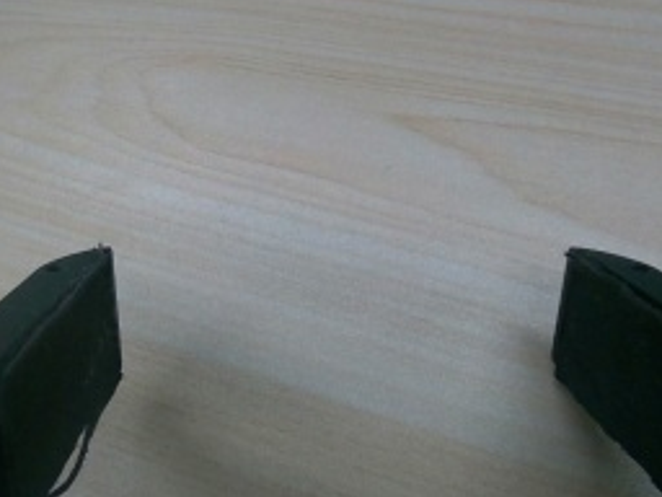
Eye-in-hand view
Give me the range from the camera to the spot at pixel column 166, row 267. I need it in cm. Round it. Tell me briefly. Looks like 12 centimetres.
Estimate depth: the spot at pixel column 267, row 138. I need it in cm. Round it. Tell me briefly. I'd estimate 14 centimetres.
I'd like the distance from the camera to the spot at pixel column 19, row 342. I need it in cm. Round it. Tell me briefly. I'd estimate 6 centimetres.
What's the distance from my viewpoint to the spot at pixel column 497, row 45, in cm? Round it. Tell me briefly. I'd say 15 centimetres.
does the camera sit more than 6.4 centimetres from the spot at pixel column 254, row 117 yes
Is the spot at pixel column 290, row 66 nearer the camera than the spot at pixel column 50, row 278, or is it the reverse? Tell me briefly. Should be the spot at pixel column 50, row 278.
